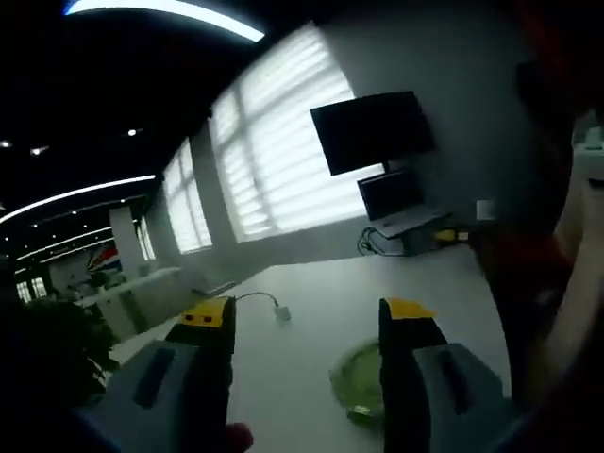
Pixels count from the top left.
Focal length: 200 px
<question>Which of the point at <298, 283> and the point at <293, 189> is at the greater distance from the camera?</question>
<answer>the point at <293, 189></answer>
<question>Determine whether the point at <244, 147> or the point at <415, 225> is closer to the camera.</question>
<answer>the point at <415, 225></answer>
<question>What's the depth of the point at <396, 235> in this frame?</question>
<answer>about 75.3 cm</answer>
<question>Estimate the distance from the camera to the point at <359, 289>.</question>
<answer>about 64.3 cm</answer>
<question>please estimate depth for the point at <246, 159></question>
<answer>about 193.8 cm</answer>
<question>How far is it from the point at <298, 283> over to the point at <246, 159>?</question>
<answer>about 150.8 cm</answer>
